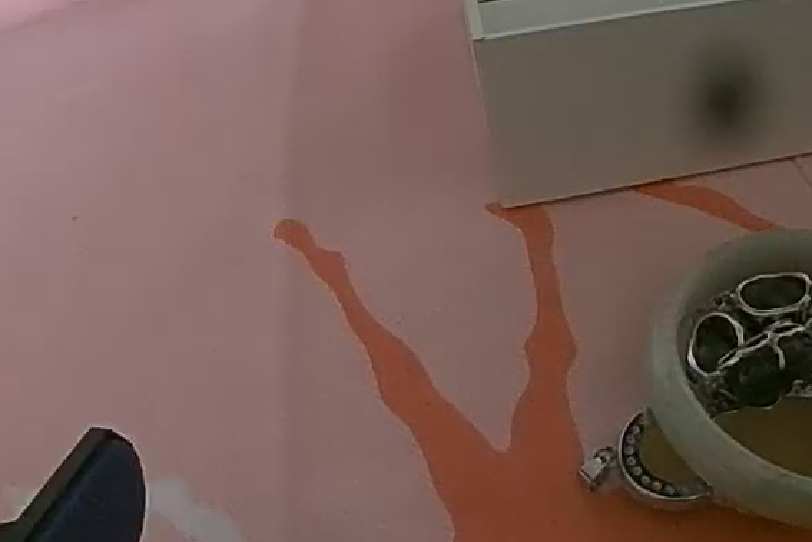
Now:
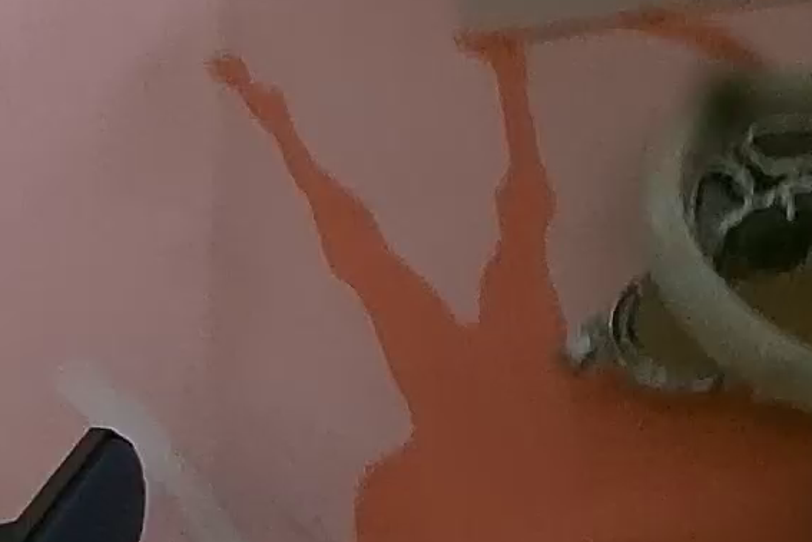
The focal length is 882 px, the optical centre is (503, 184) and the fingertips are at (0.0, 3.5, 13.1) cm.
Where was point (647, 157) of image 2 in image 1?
[653, 311]
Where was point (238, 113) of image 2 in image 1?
[302, 271]
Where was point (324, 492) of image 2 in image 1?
out of view
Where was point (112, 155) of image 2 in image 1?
[190, 304]
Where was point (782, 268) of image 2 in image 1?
[767, 401]
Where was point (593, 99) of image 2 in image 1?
[609, 261]
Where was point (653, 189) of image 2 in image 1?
[656, 337]
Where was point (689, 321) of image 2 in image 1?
[683, 449]
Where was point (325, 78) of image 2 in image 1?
[379, 240]
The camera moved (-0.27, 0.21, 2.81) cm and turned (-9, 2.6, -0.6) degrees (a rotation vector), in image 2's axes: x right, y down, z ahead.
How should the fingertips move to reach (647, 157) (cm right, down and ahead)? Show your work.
Match in image 1: (653, 311)
Lens distortion: small
Without the rotation = (653, 311) rotated by (9, -2.6, 0.6) degrees = (610, 173)
Disparity in x = 610 − 647 = -37 px
Pixels from centre = 610 − 503 = 107 px
Depth = (focal length × move right − pixels from centre × move ahead) / disparity = (882 × (-0.27) − 107 × 2.81) / (-37) = (-238.14 − 300.67) / (-37) = -538.81 / (-37) = 14.6 cm
Right of the camera = (x − centre x) × depth / focal length = (647 − 503) × 14.6 / 882 = 2.4 cm
Down from the camera = (y − centre y) × depth / focal length = (157 − 184) × 14.6 / 882 = -0.4 cm
Offset = (right, down, depth) − fingertips = (2.4, -0.4, 14.6) − (0.0, 3.5, 13.1) = (2.4, -3.9, 1.5) cm
Is that point where the fingertips would close? no
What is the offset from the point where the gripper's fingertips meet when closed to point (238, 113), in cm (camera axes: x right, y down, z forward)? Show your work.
Match in image 1: (302, 271)
Lens distortion: too large to triangulate
Depth ≈ 16.9 cm
Right of the camera ≈ -5.3 cm
Down from the camera ≈ -1.4 cm
Offset = (right, down, depth) − fingertips = (-5.3, -1.4, 16.9) − (0.0, 3.5, 13.1) = (-5.3, -4.9, 3.8) cm
Is that point where the fingertips would close? no
